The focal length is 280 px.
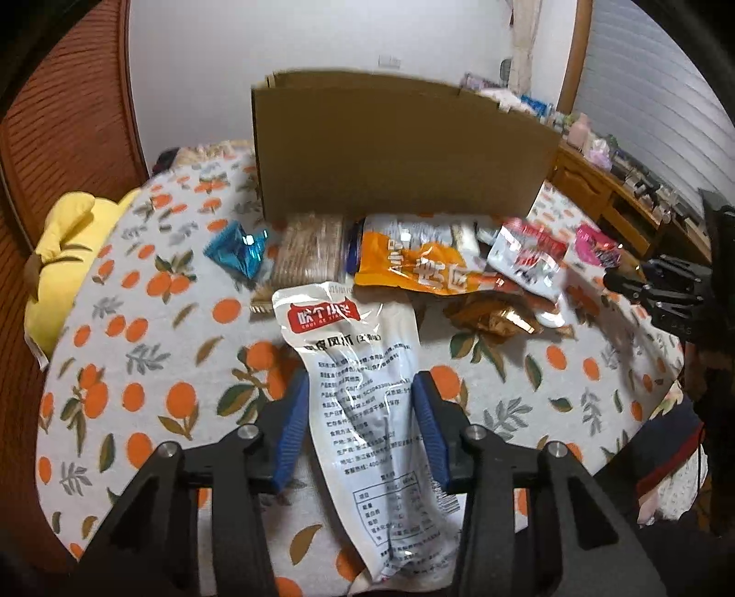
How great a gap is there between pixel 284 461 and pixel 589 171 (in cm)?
158.7

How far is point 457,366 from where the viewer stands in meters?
0.163

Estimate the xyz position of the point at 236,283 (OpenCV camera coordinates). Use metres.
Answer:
(-0.092, -0.016, 0.188)

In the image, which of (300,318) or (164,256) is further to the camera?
(164,256)

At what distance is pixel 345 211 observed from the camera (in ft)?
0.814

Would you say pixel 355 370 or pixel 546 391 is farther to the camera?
pixel 546 391

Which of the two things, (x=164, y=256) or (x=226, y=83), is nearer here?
(x=164, y=256)

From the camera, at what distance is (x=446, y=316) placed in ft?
0.611

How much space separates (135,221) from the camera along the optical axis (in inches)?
9.16

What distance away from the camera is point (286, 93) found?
149 millimetres

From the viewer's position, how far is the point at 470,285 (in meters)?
0.157

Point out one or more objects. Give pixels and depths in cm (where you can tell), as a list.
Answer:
- blue candy (236, 248): 18.6 cm
- yellow cushion (68, 248)
- red label (325, 314): 14.3 cm
- biscuit pack (307, 248): 18.5 cm

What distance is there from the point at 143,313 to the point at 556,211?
0.510 m

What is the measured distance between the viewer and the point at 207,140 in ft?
5.136

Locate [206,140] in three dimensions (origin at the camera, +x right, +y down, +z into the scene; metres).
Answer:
(-1.161, -1.195, 1.558)

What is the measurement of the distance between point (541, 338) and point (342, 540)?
18.7 cm

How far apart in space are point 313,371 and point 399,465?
0.057 metres

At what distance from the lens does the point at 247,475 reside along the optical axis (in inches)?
2.40
